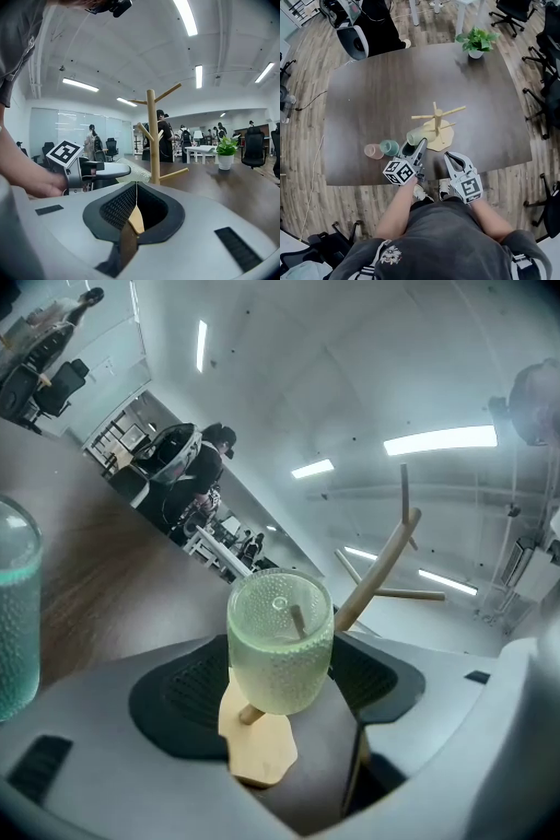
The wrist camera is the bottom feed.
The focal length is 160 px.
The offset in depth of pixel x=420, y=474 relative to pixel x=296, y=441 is -1.38m.
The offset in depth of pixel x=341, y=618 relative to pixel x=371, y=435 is -2.03m.
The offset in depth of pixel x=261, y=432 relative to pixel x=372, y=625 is -0.67m.
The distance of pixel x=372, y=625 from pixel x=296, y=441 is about 5.40m.
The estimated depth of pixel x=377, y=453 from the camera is 2.40m.
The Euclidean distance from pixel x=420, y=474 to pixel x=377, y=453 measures 0.83m.
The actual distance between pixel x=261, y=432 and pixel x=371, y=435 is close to 2.82m.
